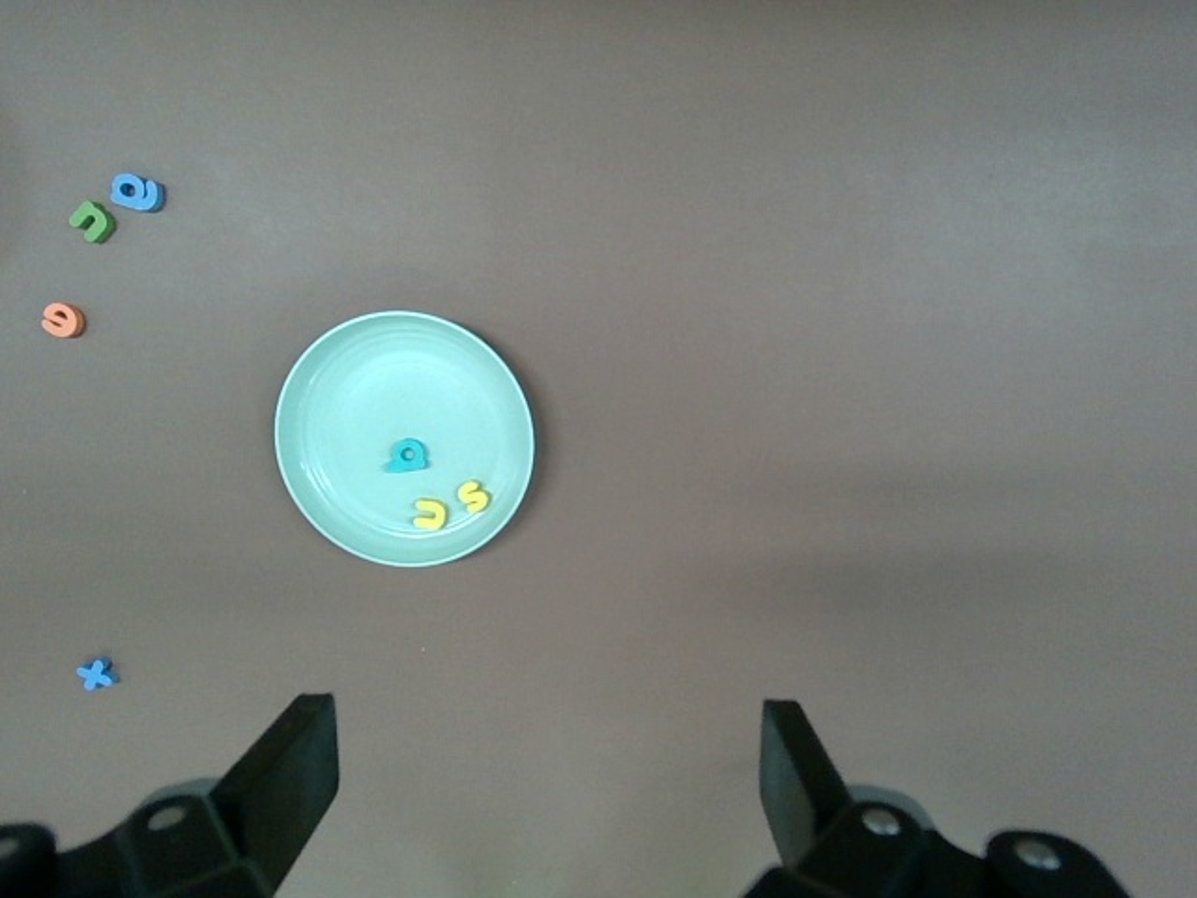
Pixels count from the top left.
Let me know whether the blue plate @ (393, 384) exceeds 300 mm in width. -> no
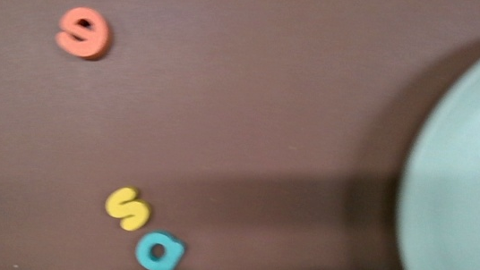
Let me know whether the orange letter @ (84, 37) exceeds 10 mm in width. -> yes
